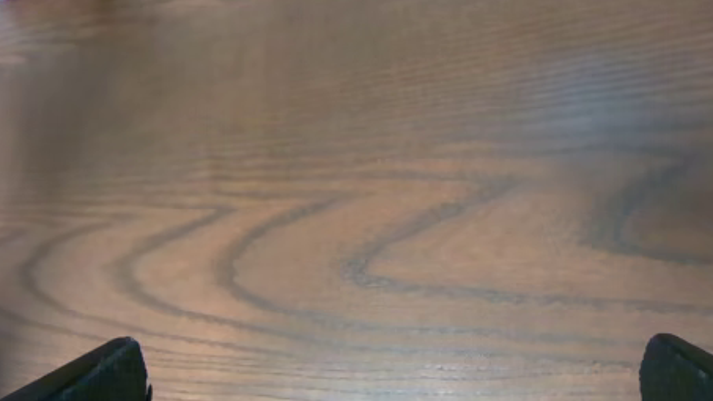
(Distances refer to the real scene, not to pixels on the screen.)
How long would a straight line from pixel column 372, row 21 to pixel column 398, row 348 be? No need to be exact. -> roughly 22 cm
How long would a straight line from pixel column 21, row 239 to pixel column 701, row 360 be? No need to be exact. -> roughly 50 cm
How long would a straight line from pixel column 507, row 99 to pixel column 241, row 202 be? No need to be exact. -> roughly 19 cm
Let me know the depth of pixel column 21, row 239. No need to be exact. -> Its depth is about 45 cm.
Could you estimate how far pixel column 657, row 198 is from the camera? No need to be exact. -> About 24 cm from the camera.
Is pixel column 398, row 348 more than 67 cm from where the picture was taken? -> no
